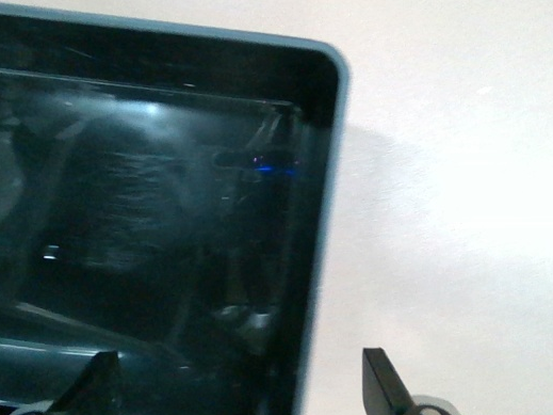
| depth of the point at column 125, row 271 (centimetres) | 26 |
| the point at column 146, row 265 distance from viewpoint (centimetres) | 26 |
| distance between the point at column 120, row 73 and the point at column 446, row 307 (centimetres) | 24 |
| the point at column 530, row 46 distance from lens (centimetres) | 25 |
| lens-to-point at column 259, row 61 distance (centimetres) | 18 |
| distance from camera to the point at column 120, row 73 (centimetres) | 22 |
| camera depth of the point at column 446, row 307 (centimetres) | 27 |
